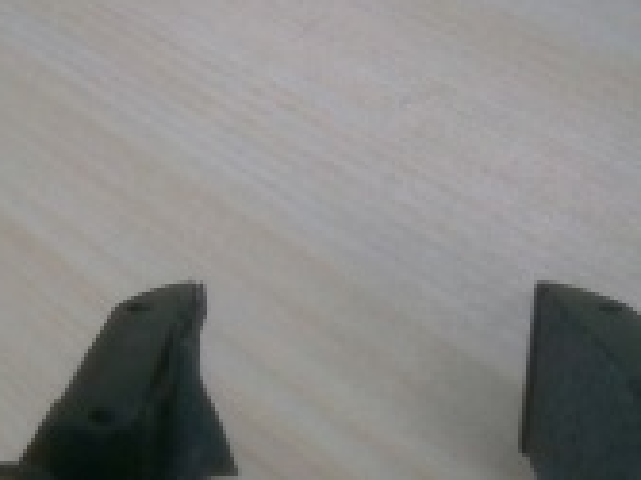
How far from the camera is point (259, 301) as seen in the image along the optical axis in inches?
6.00

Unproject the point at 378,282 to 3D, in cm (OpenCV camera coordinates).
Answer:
(1.0, 0.8, 14.7)

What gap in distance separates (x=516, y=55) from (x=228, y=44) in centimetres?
5.7

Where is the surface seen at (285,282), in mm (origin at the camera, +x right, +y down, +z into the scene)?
(-6, 8, 152)

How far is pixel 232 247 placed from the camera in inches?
6.18

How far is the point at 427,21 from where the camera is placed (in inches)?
6.29

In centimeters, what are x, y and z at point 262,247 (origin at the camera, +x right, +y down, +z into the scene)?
(-1.1, 0.2, 15.5)

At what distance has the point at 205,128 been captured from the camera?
166 millimetres

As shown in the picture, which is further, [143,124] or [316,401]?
[143,124]

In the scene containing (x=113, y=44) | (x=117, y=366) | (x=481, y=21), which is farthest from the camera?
(x=113, y=44)

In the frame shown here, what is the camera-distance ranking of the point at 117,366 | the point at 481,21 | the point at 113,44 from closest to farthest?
the point at 117,366 < the point at 481,21 < the point at 113,44

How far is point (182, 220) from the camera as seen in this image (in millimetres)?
161

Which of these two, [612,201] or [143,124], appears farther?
[143,124]

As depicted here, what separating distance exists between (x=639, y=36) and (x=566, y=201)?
0.03 meters

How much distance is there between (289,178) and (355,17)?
34 mm

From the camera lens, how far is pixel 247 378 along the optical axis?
0.488ft

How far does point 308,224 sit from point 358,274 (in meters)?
0.01

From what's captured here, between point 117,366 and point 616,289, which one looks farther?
point 616,289

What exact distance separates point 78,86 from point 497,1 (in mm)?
87

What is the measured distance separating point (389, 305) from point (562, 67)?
52 mm

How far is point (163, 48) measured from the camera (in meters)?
0.17

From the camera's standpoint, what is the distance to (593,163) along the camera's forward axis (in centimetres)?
14.3

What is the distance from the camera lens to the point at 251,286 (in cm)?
15.3
